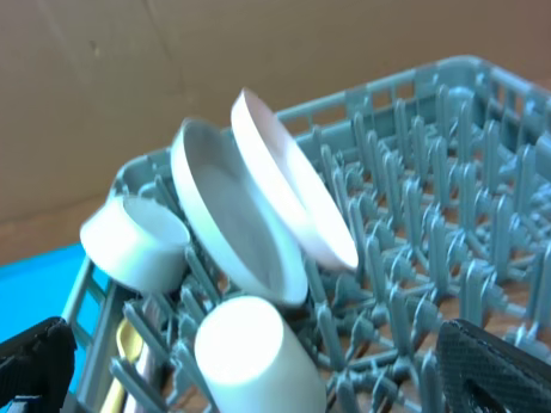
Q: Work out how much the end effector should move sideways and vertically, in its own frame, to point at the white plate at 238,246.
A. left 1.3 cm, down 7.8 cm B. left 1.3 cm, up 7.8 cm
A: A. left 1.3 cm, down 7.8 cm
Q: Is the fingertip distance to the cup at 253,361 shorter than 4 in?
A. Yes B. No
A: B. No
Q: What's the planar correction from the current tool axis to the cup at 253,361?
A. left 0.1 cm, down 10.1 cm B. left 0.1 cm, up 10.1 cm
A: A. left 0.1 cm, down 10.1 cm
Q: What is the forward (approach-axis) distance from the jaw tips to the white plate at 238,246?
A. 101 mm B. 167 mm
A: B. 167 mm
